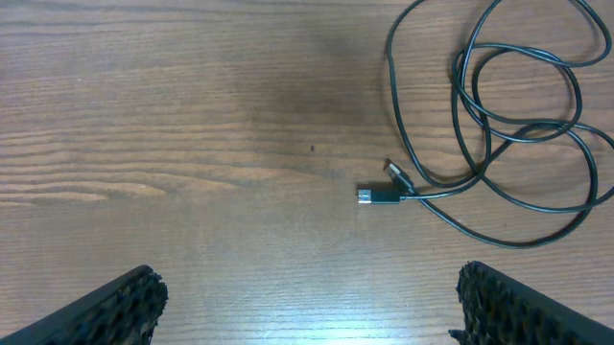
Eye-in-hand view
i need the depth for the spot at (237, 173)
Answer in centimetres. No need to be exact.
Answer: 32 cm
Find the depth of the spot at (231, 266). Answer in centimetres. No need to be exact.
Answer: 30 cm
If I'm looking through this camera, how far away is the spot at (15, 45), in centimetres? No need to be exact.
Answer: 34 cm
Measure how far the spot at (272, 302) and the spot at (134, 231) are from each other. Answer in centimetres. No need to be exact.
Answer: 15 cm
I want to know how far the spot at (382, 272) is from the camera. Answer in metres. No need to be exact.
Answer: 0.30 m
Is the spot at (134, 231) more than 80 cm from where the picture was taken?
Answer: no
